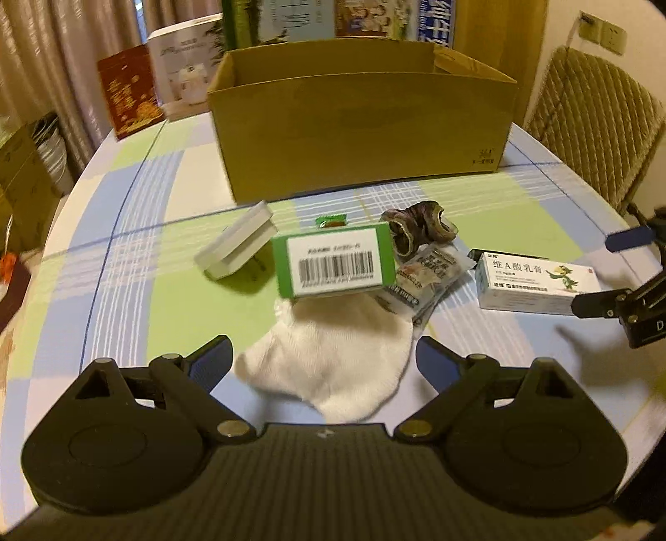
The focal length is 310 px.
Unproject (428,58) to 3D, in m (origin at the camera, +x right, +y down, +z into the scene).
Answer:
(0.171, -0.338, 0.412)

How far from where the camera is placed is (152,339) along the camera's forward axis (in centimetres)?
22.0

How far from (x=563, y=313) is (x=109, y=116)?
73.8cm

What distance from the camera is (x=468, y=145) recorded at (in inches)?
12.62

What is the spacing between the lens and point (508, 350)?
0.666ft

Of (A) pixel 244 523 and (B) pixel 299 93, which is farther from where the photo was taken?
(B) pixel 299 93

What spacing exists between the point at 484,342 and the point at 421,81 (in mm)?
240

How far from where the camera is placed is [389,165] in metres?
0.326

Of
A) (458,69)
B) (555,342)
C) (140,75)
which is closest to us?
(555,342)

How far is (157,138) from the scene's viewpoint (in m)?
0.463

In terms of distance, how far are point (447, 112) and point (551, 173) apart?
0.236 metres

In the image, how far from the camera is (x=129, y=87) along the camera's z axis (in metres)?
0.424

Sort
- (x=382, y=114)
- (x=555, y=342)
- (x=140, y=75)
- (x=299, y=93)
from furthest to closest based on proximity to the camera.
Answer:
(x=140, y=75) > (x=382, y=114) > (x=299, y=93) > (x=555, y=342)

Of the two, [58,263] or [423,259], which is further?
[58,263]

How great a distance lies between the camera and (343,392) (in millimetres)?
169

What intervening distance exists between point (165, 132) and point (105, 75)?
0.179 meters

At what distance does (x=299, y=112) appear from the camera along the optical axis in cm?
25.9

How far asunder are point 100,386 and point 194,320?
0.166m

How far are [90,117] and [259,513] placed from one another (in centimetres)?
172.7

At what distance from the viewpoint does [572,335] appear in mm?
202

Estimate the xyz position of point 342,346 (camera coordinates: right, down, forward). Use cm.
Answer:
(1.0, 4.6, 17.0)

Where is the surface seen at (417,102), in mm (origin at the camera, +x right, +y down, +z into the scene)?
(91, -159, 269)

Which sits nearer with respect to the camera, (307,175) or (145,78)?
(307,175)
